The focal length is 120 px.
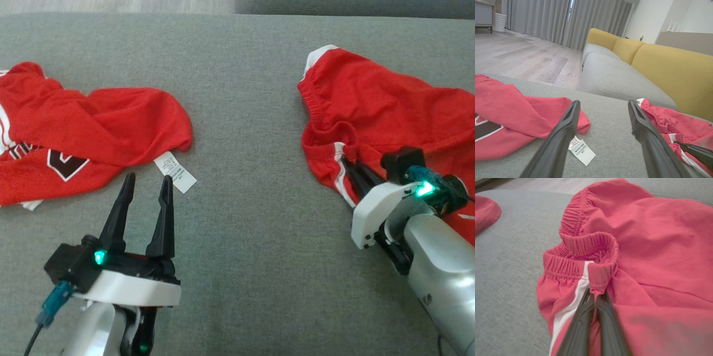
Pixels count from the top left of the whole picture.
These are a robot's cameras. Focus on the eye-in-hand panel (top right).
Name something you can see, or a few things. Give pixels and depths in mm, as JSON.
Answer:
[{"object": "shorts", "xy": [667, 121], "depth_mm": 288}, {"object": "yellow backrest", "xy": [680, 74], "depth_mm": 798}]

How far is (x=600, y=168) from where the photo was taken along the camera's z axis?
6.91 inches

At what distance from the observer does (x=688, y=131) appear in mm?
303

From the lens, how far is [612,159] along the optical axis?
0.19 metres

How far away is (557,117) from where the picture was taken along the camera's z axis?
0.708 ft

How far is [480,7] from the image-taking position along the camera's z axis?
6.144 feet

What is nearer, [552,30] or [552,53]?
[552,53]

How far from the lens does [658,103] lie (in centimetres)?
64.7

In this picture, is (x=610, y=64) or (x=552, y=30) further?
(x=552, y=30)

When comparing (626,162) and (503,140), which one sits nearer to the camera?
(503,140)

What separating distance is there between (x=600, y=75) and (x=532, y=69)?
0.98 meters

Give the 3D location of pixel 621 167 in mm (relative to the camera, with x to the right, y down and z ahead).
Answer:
(43, 126, 183)

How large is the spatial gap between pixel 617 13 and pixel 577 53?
1.52m

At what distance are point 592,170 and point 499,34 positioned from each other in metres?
3.15

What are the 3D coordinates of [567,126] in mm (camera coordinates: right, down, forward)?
(-17, 24, 78)

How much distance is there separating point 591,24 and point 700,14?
2.47 metres

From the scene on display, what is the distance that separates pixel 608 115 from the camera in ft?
1.00

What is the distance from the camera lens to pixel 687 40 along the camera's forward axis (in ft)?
3.88
